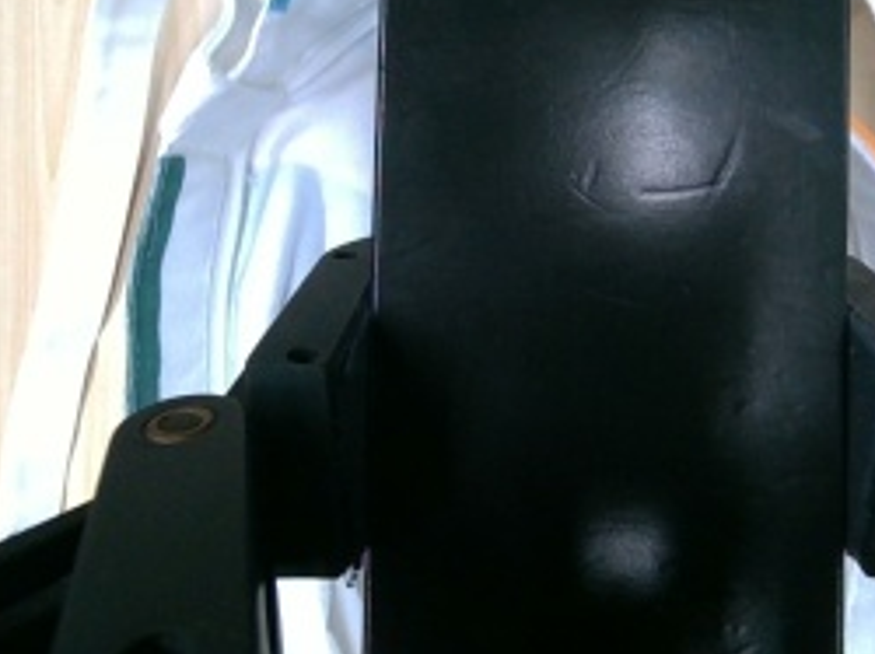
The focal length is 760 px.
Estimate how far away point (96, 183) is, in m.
0.298
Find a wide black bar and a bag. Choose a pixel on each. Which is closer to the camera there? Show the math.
Wide black bar: at (610, 358), depth ≈ 8.2 cm
Bag: at (260, 197), depth ≈ 22.8 cm
Comparison: 8.2 < 22.8
Closer: wide black bar
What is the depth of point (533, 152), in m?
0.081
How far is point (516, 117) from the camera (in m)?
0.081
